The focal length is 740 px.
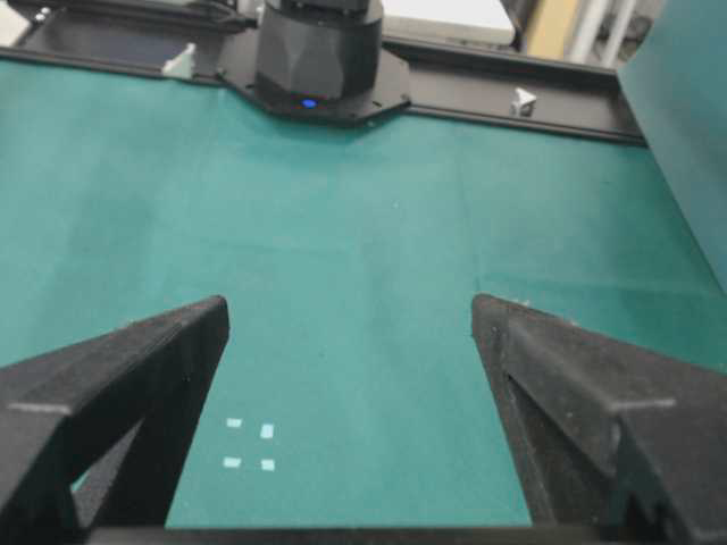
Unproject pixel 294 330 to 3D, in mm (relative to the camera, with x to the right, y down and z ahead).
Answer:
(-41, 32, 486)

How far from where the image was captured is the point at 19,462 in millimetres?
80

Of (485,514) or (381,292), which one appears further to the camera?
(381,292)

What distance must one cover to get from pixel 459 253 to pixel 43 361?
1.628 ft

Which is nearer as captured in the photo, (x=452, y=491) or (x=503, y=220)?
(x=452, y=491)

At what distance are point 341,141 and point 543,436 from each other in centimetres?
57.3

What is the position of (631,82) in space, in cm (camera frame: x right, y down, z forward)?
(29.6, -21.7, 79.7)

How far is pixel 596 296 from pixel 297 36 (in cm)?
34.7

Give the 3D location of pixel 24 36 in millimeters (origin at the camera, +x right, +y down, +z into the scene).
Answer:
(-324, -239, 717)

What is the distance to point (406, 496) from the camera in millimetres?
406

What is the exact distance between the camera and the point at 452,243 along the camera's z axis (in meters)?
0.592

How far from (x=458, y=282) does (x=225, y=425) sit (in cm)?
22.0

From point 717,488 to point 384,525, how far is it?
0.332 metres

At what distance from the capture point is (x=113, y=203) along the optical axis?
1.803ft

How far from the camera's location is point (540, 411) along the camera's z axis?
128 mm

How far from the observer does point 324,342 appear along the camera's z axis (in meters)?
0.483

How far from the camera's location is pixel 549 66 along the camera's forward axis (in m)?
0.815

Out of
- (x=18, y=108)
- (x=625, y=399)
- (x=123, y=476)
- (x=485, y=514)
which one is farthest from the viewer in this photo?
(x=18, y=108)

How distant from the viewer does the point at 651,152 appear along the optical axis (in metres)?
0.758

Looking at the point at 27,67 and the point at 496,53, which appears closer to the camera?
the point at 27,67

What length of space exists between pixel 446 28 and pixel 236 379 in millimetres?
673

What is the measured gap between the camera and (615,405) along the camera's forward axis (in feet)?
0.315

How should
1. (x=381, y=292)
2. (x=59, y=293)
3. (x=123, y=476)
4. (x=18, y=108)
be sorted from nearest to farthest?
(x=123, y=476), (x=59, y=293), (x=381, y=292), (x=18, y=108)
